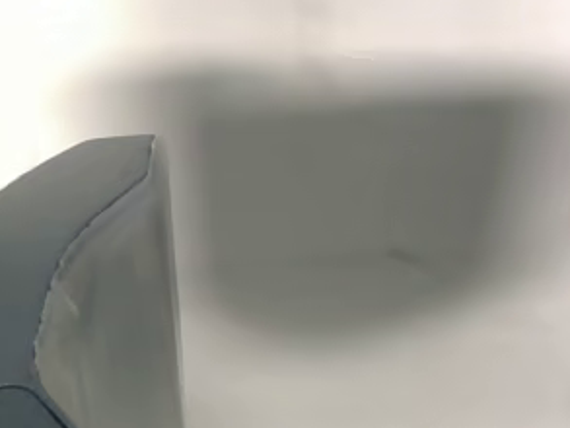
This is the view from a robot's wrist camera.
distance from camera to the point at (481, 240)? about 9.0 inches
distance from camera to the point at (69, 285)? about 3.4 inches
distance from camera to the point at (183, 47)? about 7.2 inches
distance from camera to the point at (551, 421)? about 11.0 inches
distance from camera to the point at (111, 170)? about 4.1 inches
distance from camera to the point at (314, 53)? about 7.4 inches
